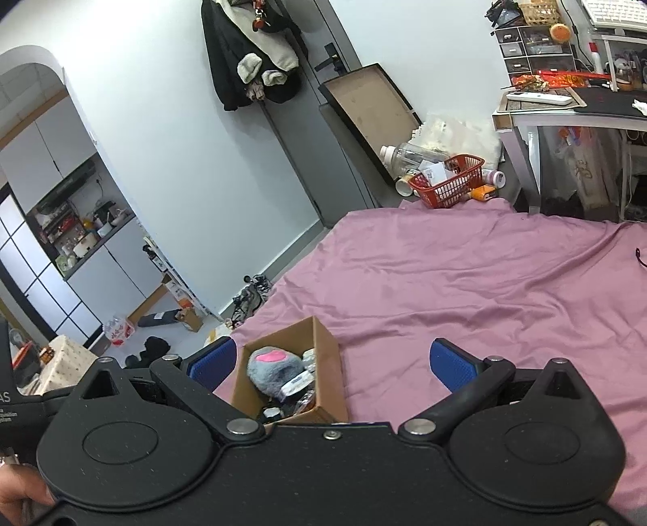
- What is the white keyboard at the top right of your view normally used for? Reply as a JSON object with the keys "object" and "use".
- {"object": "keyboard", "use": "typing text and commands into a computer"}
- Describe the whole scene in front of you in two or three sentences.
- A bed with a pink sheet fills much of the view, with an open cardboard box and a red basket of items resting on it. A cluttered desk stands at the upper right, and dark and cream clothing hangs by a grey door near the top. On the left, an archway leads to a small kitchen area with white cabinets and a frosted, gridded door.
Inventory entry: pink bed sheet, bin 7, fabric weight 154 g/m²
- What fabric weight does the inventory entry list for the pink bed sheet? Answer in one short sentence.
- The listed fabric weight is 154 g/m².
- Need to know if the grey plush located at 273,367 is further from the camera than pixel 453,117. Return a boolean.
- False
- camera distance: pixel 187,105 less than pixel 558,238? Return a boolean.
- False
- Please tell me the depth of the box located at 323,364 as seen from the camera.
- 40.4 cm
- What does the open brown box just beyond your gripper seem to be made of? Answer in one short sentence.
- It seems to be made of cardboard.
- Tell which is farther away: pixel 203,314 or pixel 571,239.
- Pixel 203,314
